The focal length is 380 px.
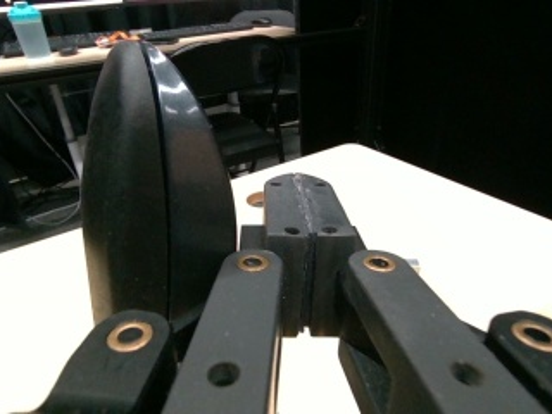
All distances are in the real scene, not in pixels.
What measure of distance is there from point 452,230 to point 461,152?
2.928 feet

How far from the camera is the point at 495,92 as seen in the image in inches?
42.04

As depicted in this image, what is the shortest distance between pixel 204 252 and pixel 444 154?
53.45 inches

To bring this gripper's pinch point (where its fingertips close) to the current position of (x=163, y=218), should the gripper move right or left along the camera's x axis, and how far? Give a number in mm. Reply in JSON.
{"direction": "left", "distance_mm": 32}

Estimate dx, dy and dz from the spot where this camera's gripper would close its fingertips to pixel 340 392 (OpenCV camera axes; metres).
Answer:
(0.041, 0.137, 0.169)

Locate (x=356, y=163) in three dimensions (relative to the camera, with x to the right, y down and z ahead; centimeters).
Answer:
(13.4, -7.4, 63.0)

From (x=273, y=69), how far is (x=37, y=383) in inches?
45.66

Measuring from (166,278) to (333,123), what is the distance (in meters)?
1.61

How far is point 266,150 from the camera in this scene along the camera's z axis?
1.35 metres

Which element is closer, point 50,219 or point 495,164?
point 495,164

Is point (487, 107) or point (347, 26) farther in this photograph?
point (347, 26)

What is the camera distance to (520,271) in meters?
0.38

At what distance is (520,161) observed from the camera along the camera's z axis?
1.07 meters

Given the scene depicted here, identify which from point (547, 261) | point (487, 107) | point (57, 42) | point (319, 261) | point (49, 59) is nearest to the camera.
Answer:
point (319, 261)

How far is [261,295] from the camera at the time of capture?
0.216 feet

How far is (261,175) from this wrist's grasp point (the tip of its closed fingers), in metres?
0.50

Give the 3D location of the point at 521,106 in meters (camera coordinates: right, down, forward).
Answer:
(0.665, -0.273, 1.018)

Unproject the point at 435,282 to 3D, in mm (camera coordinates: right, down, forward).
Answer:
(159, 75, 376)

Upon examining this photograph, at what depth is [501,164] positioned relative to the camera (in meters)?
1.12

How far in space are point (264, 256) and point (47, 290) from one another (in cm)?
40.3

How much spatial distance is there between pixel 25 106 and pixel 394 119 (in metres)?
1.66

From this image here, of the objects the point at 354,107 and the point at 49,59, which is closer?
the point at 49,59

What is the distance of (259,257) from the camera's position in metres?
0.08

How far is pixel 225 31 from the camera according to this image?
147.1 cm

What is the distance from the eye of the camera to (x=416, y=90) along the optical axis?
1.31 m

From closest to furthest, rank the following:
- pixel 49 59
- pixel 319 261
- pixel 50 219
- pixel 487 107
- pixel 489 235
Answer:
1. pixel 319 261
2. pixel 489 235
3. pixel 487 107
4. pixel 49 59
5. pixel 50 219

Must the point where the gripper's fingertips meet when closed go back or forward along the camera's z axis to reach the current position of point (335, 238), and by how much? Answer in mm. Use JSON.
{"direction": "back", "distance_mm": 28}
